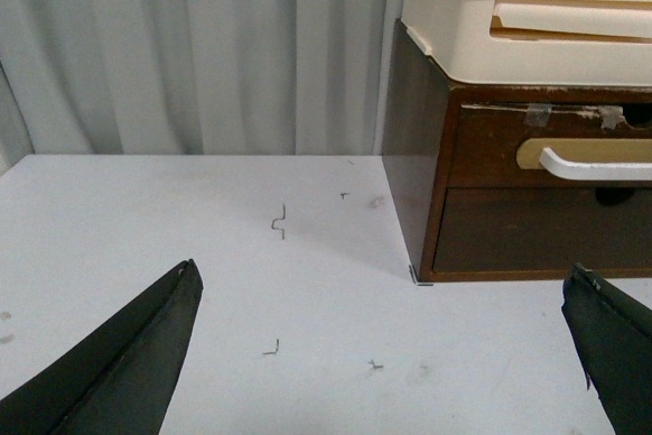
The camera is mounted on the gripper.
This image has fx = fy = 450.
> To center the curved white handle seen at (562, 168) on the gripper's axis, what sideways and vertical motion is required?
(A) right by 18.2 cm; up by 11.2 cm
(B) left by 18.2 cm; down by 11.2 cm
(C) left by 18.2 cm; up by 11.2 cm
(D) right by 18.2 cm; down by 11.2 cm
(D)
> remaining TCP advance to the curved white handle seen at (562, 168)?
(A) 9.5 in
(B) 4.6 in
(A)
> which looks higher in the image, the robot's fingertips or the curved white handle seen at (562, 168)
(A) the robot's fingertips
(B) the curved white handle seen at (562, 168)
(B)
